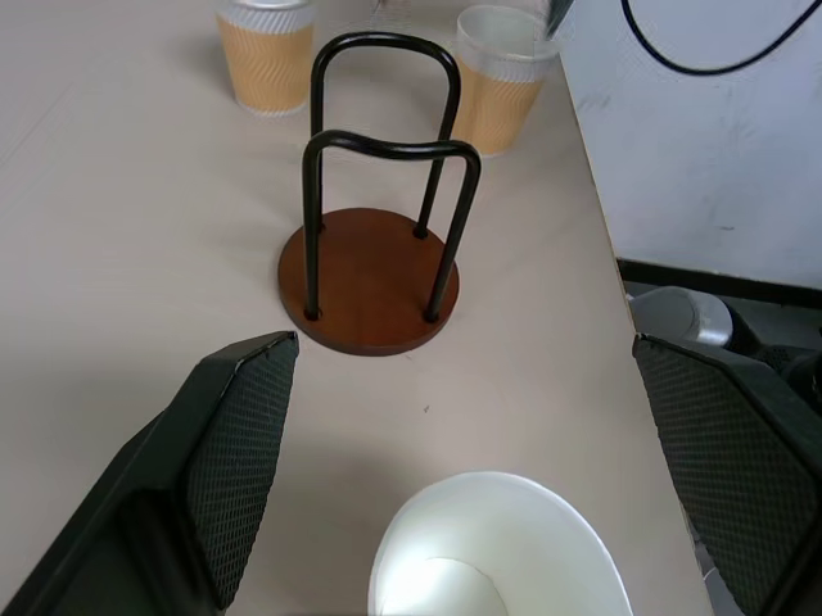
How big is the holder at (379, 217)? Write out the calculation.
Physical span ~ 15.3 cm
Edges: (356, 353), (411, 36)
Span in pixels = sqrt((411 - 356)**2 + (353 - 36)**2) = 322 px
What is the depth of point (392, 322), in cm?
27.7
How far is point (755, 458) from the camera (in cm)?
6.7
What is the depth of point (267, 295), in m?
0.284
